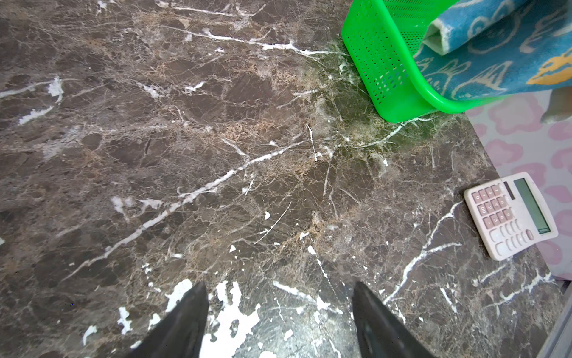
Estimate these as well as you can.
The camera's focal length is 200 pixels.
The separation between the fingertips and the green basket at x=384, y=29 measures 32 centimeters.
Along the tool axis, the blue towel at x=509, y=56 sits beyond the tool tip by 20 centimeters.
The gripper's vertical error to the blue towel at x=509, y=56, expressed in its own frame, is 10 centimeters up.
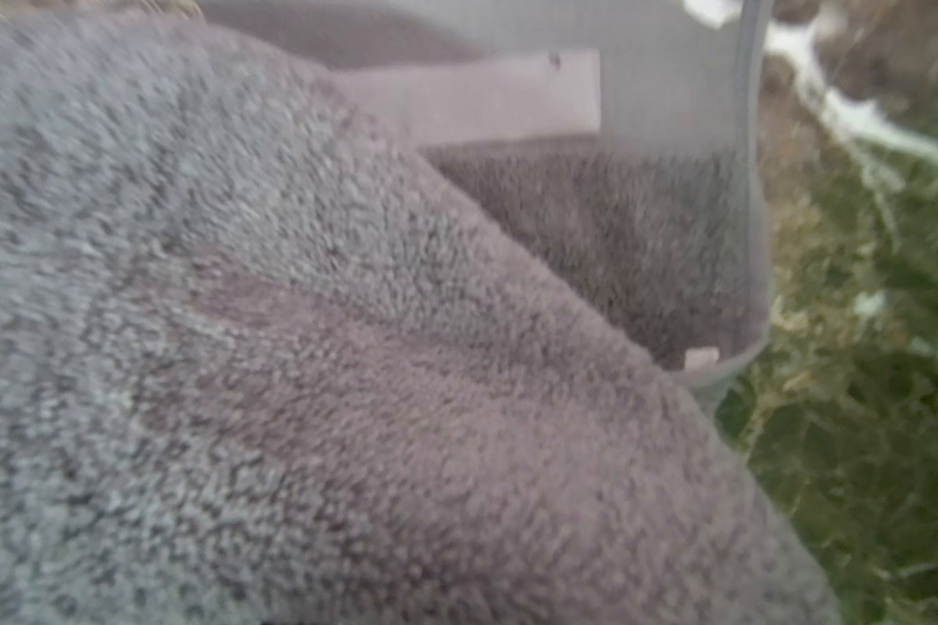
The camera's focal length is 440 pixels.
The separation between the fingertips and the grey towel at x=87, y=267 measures 8 centimeters.
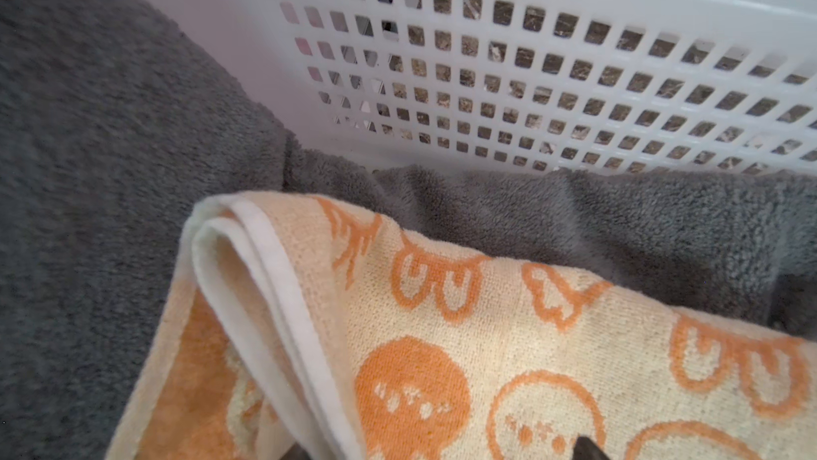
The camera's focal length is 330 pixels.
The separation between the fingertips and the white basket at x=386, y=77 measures 14 centimeters.
